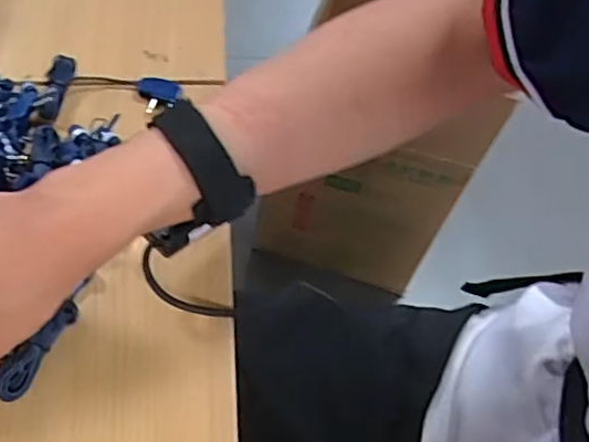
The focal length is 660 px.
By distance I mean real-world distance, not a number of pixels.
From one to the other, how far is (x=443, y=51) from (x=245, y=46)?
4.748 feet

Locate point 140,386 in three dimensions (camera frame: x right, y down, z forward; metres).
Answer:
(-0.089, 0.093, 0.371)

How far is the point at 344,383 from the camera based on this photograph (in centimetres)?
56.3

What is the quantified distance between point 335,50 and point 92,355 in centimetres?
21.8

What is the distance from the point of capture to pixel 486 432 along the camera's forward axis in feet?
1.52

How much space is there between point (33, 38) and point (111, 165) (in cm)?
41.2

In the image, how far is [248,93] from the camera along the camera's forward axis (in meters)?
0.33

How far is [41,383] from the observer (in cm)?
36.0

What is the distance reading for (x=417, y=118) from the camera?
14.71 inches

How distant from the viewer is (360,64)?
33.7 cm

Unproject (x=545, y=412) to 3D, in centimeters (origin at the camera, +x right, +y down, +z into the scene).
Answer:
(15.4, 12.0, 46.4)

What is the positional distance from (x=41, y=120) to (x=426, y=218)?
793 millimetres

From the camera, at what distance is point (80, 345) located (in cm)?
37.2

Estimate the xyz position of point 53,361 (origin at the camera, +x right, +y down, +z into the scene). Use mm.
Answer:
(-140, 81, 366)

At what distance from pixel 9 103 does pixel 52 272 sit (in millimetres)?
207

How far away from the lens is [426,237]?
3.848 feet

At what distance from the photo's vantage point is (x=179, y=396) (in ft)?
1.23
